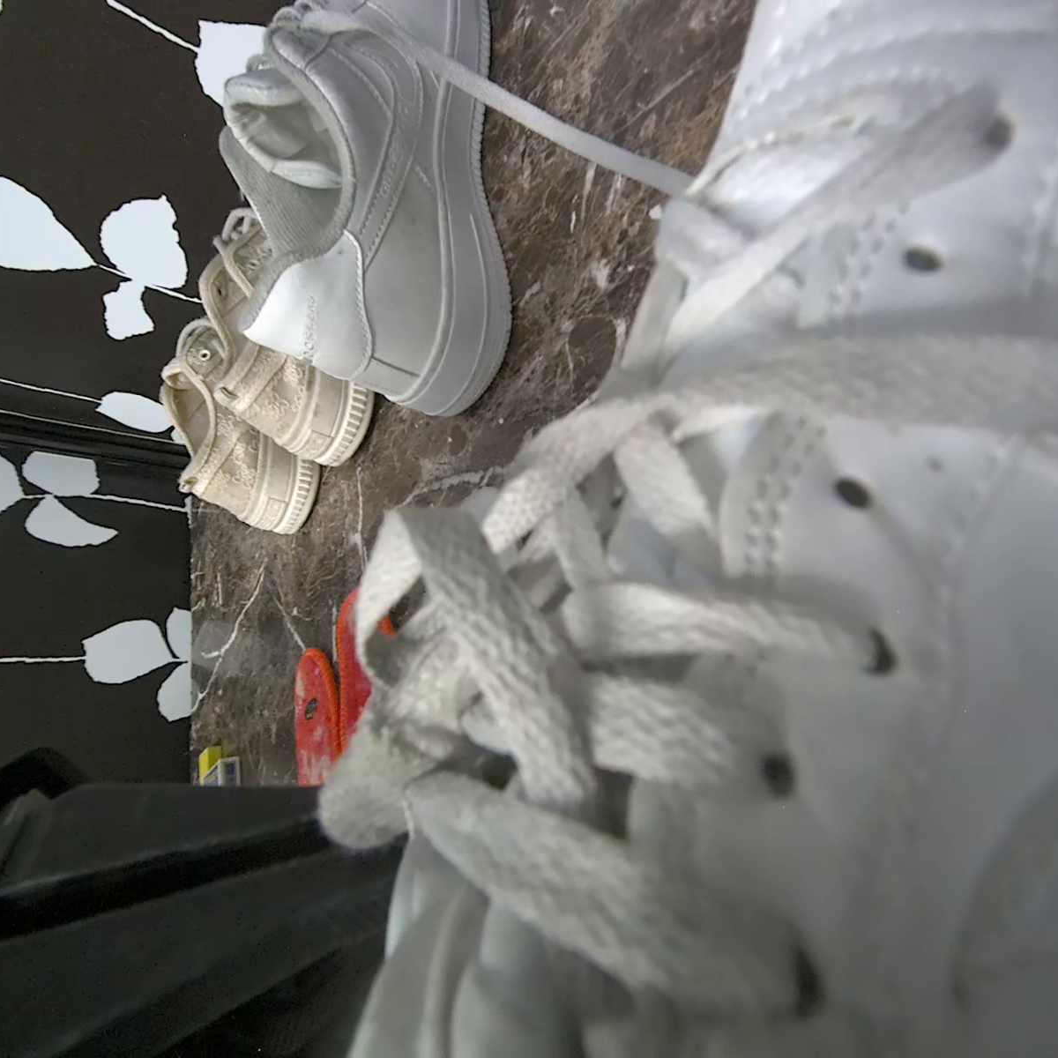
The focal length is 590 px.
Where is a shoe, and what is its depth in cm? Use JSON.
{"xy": [242, 472], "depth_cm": 43.9}
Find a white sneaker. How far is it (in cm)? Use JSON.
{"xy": [308, 409], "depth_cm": 37.5}
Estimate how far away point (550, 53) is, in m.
0.29
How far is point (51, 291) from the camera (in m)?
0.60
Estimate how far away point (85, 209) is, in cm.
53.7
